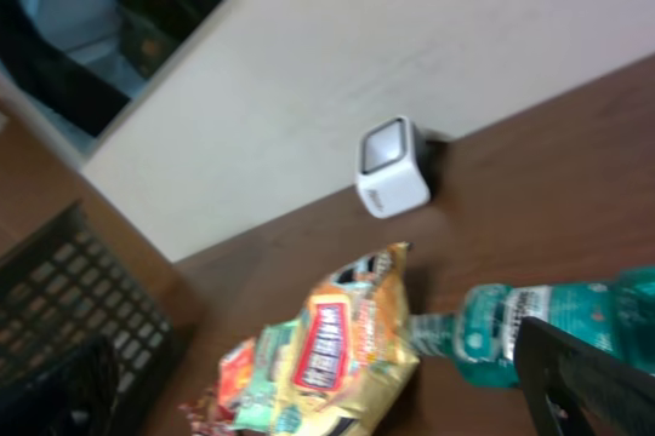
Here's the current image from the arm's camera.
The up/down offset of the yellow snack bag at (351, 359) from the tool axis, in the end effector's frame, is 17.7 cm down.
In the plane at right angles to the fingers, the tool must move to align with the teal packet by 4.9 cm to the left and 24.6 cm down.
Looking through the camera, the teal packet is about 36.0 cm away.
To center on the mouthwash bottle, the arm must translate right.
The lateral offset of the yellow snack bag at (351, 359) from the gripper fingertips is 3.7 cm to the right.
